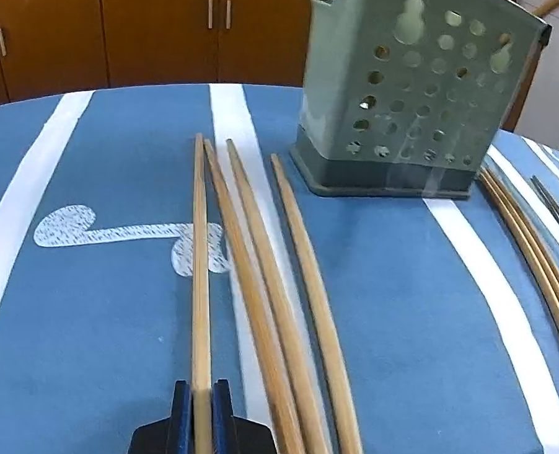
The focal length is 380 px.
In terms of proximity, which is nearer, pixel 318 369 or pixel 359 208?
pixel 318 369

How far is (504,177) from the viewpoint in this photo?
0.31 meters

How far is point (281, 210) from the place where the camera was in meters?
0.21

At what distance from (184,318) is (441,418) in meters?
0.11

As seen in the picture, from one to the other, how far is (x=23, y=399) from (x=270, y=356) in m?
0.09

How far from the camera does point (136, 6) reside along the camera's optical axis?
1038mm

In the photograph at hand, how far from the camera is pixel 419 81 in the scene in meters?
0.18

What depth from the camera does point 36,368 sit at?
0.11 meters

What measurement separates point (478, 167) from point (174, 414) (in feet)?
0.81

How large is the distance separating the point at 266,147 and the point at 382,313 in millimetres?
140

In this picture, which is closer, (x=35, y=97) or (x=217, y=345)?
(x=217, y=345)

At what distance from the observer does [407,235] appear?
0.21 m

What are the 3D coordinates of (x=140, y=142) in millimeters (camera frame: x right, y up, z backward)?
(-90, 59, -241)

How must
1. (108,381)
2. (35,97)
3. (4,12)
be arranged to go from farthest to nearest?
1. (35,97)
2. (4,12)
3. (108,381)

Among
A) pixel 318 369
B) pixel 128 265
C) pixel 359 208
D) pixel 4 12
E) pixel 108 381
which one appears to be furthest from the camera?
pixel 4 12

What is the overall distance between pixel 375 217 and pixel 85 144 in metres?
0.19

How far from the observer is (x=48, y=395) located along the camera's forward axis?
0.353ft

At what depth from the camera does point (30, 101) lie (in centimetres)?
28.7

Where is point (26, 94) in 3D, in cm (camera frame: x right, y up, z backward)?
(-85.1, 51.9, -109.2)

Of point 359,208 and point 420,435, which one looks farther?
point 359,208

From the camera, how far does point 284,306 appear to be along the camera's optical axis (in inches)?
6.04

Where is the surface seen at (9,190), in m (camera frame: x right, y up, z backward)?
(-0.160, 0.030, -0.190)

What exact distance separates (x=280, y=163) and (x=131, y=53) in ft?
3.84
